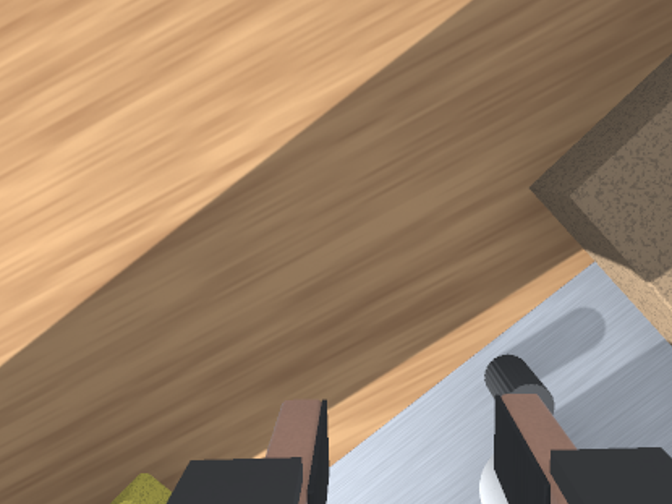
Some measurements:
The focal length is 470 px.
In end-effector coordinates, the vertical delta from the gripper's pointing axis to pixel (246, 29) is 108 mm up.
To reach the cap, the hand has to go right.
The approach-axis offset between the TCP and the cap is 55 mm.
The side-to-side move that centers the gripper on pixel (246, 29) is 52 mm left.
